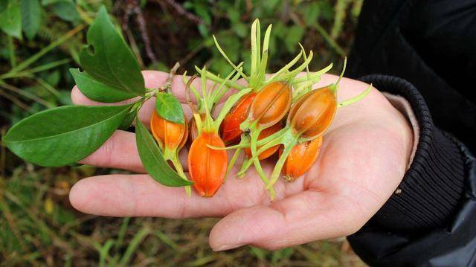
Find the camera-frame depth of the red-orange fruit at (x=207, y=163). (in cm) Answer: 35.0 centimetres.
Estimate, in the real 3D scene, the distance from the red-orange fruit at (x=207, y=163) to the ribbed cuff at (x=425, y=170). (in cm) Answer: 11.6 centimetres.
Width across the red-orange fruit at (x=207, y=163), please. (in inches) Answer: 0.8 inches.
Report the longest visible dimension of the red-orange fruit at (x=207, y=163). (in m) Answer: 0.033 metres.
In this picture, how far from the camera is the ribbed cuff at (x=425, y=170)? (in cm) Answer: 36.3 centimetres.
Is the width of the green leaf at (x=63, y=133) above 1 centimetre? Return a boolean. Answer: True
